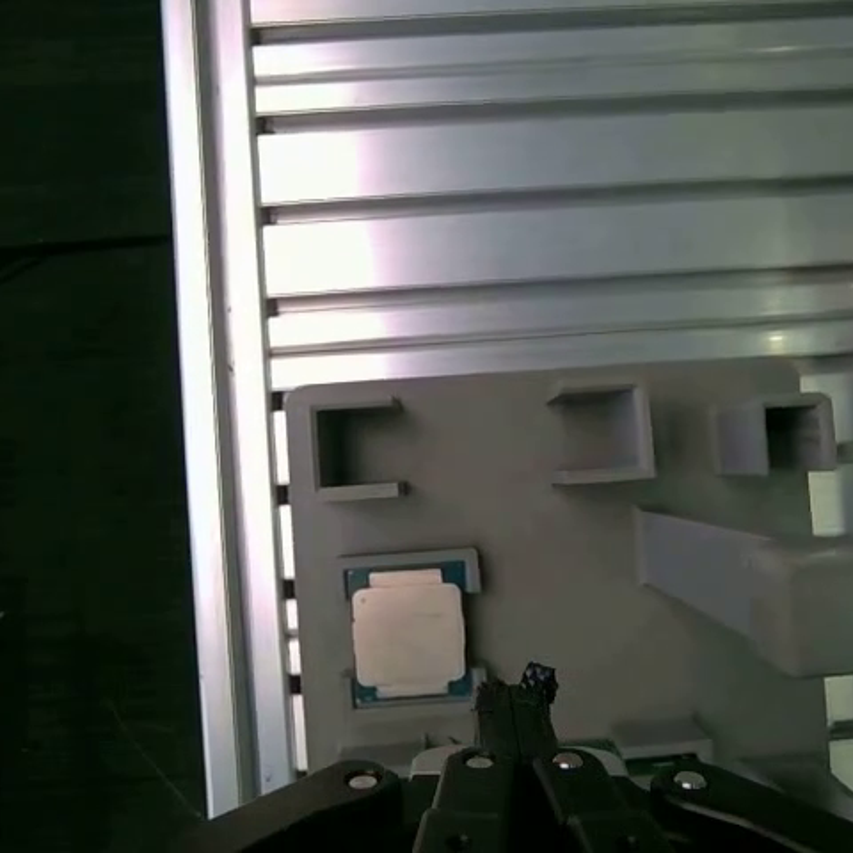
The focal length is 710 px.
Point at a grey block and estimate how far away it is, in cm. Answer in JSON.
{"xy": [811, 603], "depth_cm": 15.6}
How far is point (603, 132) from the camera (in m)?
0.308
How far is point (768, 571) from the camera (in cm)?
16.1
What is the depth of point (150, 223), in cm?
114.1
